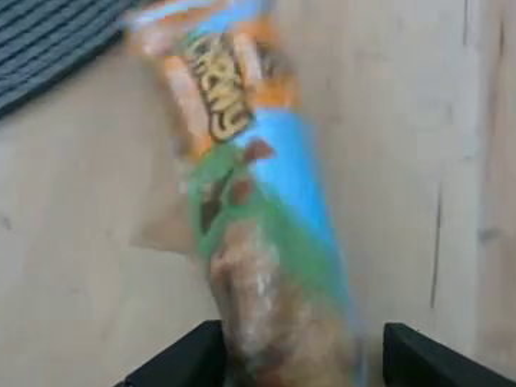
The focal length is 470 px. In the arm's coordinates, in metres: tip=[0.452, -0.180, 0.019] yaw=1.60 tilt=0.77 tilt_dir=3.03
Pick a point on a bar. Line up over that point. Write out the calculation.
Bar: pixel (278, 257)
Where the gripper would land: (303, 342)
Offset right in the picture ≈ -0.010 m
Offset up in the picture ≈ 0.012 m
Picture right, in the arm's axes = (cos(yaw), sin(yaw)) = (cos(1.60), sin(1.60)) = (-0.029, 1.000)
Picture up, in the arm's axes = (-sin(yaw), cos(yaw)) = (-1.000, -0.029)
Move = offset right × picture right + offset up × picture up = -0.010 × (-0.029, 1.000) + 0.012 × (-1.000, -0.029) = (-0.012, -0.010) m
New position = tip + move = (0.452, -0.180) + (-0.012, -0.010) = (0.440, -0.190) m
Length of the move = √((-0.012)² + (-0.010)²) = 0.016 m
Lined up already (within 0.02 m)? 0.016 < 0.02, so yes
